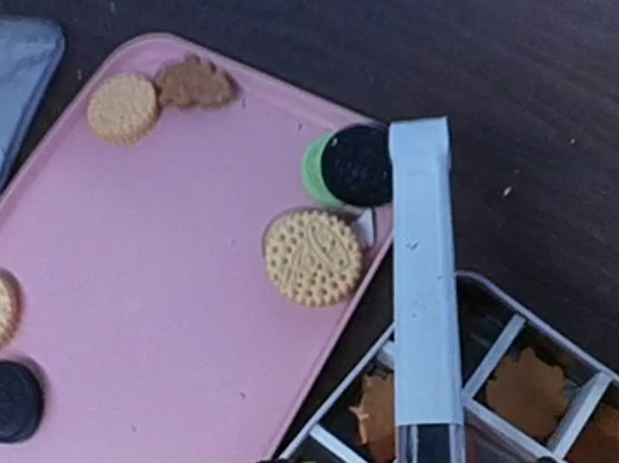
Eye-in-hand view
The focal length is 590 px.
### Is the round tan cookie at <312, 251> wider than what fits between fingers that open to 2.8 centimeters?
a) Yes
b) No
a)

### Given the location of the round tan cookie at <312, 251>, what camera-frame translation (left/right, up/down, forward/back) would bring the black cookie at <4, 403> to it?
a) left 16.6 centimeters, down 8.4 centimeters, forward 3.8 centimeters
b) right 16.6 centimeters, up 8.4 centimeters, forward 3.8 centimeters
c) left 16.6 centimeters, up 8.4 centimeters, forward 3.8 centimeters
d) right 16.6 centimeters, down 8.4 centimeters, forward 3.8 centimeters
b)

